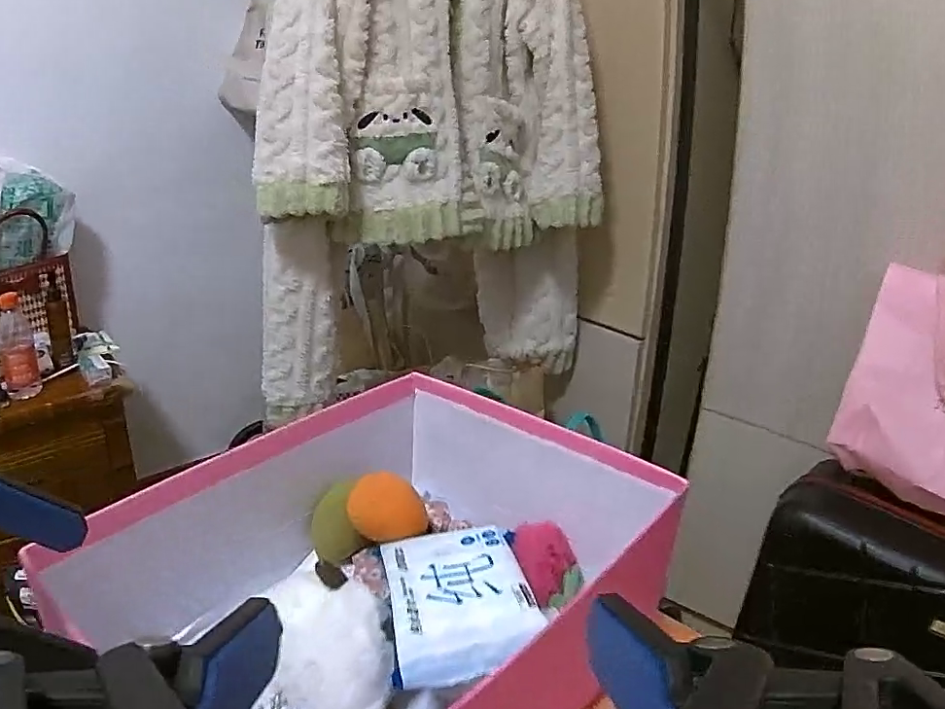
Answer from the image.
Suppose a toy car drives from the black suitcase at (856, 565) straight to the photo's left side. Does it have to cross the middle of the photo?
Yes.
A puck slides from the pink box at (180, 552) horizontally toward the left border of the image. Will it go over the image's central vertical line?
No.
